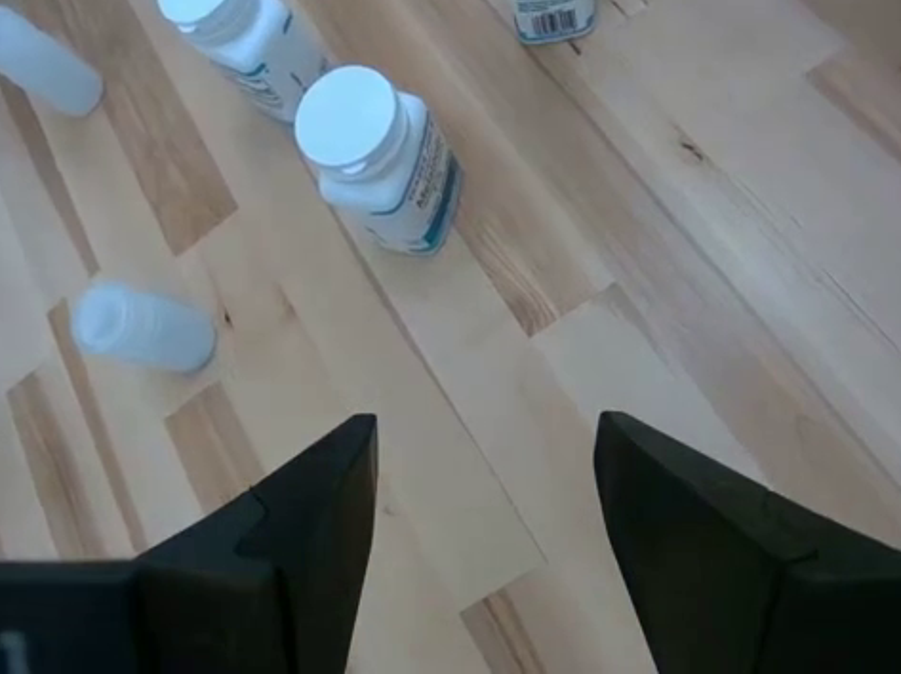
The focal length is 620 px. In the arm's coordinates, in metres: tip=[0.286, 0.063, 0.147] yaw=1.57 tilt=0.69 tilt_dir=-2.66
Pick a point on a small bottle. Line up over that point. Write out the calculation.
Small bottle: at (14, 46)
Going straight down, the gripper lands at: (598, 471)
Gap right in the picture: about -0.281 m
Gap up in the picture: about 0.221 m
Picture right, in the arm's axes = (cos(yaw), sin(yaw)) = (cos(1.57), sin(1.57)) = (0.001, 1.000)
Picture up, in the arm's axes = (-sin(yaw), cos(yaw)) = (-1.000, 0.001)
Move = gap right * picture right + gap up * picture up = -0.281 * (0.001, 1.000) + 0.221 * (-1.000, 0.001) = (-0.221, -0.281) m
Target = tip + move = (0.286, 0.063) + (-0.221, -0.281) = (0.065, -0.218) m
Length of the move = sqrt((-0.221)^2 + (-0.281)^2) = 0.357 m
Lined up already (within 0.02 m)? 0.357 >= 0.02, so no
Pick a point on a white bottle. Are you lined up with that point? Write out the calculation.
White bottle: at (370, 139)
Going straight down, the gripper lands at: (598, 471)
Gap right in the picture: about -0.061 m
Gap up in the picture: about 0.111 m
Picture right, in the arm's axes = (cos(yaw), sin(yaw)) = (cos(1.57), sin(1.57)) = (0.001, 1.000)
Picture up, in the arm's axes = (-sin(yaw), cos(yaw)) = (-1.000, 0.001)
Move = gap right * picture right + gap up * picture up = -0.061 * (0.001, 1.000) + 0.111 * (-1.000, 0.001) = (-0.111, -0.061) m
Target = tip + move = (0.286, 0.063) + (-0.111, -0.061) = (0.175, 0.002) m
Length of the move = sqrt((-0.111)^2 + (-0.061)^2) = 0.127 m
Lined up (within 0.02 m)? 0.127 >= 0.02, so no
